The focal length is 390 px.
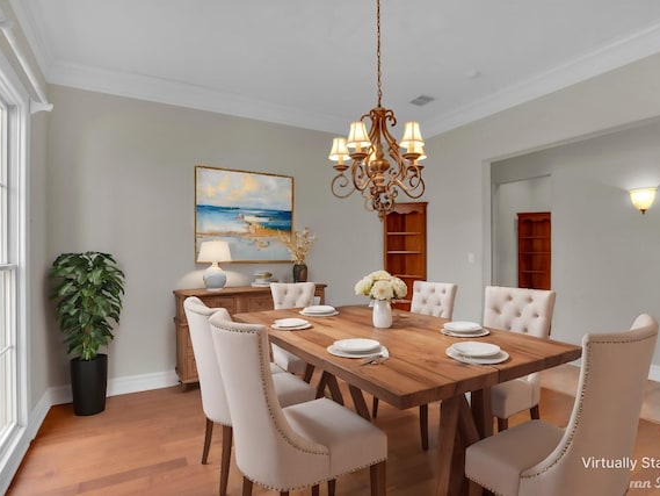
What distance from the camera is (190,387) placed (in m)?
3.68

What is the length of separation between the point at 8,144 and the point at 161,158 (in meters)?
1.29

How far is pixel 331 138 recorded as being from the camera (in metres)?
4.70

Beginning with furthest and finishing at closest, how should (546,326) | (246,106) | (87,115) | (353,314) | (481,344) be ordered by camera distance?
(246,106) > (87,115) > (353,314) > (546,326) > (481,344)

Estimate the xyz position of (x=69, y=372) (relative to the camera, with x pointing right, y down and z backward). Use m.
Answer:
(-2.20, 1.05, -3.38)

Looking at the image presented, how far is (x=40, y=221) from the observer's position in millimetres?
3057

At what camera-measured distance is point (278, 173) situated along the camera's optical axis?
14.2 ft

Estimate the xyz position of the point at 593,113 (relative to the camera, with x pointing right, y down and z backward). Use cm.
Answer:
(217, -111, -314)

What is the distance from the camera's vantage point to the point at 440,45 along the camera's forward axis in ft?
9.71

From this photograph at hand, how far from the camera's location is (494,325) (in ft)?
8.56

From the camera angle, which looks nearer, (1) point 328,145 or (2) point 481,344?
(2) point 481,344

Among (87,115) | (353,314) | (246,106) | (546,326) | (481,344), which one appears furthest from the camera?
(246,106)

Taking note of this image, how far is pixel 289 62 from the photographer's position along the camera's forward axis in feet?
10.7

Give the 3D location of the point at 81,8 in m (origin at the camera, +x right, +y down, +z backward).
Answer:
(-1.61, -1.55, -2.59)

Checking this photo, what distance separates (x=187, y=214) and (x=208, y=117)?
3.26 feet

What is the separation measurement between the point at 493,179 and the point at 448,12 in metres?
3.32

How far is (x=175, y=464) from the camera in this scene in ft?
7.71

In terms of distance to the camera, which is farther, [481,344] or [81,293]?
[81,293]

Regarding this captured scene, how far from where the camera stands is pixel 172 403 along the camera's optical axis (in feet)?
10.9

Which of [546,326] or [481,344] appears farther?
[546,326]

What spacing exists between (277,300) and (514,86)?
2942 millimetres

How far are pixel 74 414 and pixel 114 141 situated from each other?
230 cm

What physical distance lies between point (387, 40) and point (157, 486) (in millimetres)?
3225
